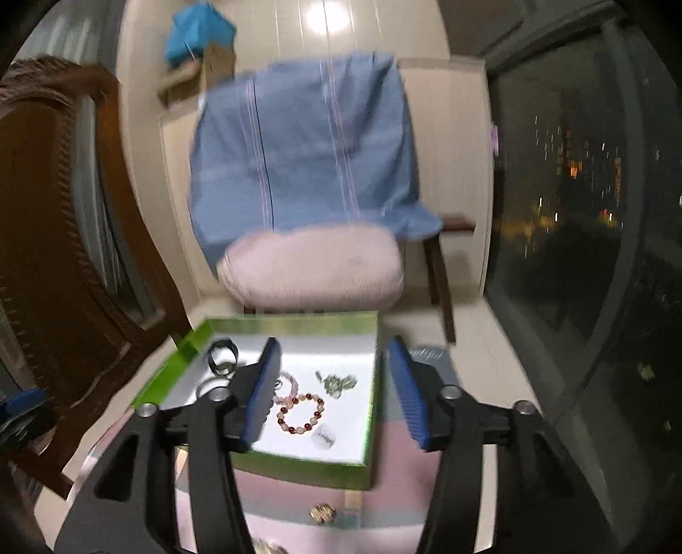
What's the range from the camera to point 298,254? [inches]
Approximately 21.9 in.
Which is closer to the camera if you compare point 230,258 and point 394,126?
Point 230,258 is nearer the lens.
In three-dimensional space, how far apart are point 394,126 and point 452,418? [inches]
Around 40.1 in.
